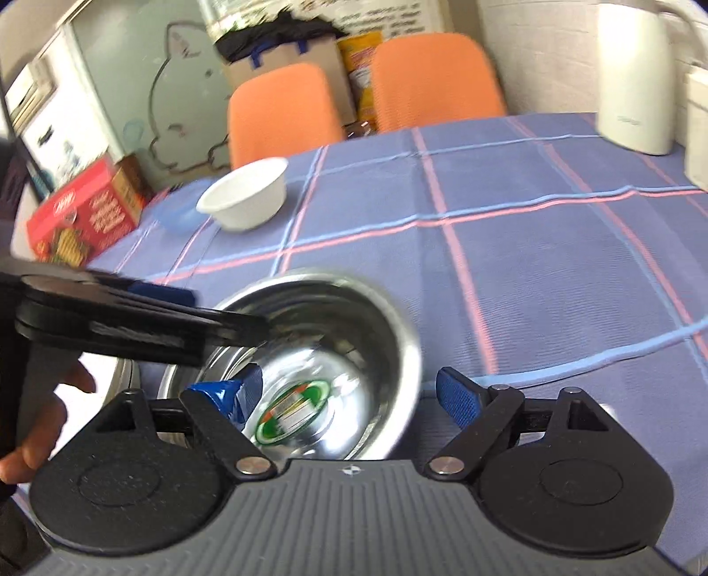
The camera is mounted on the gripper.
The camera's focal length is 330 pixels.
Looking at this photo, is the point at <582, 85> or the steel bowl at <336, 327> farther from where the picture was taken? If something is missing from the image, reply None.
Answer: point at <582, 85>
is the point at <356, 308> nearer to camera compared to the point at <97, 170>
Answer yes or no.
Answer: yes
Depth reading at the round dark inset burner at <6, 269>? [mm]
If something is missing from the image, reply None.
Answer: None
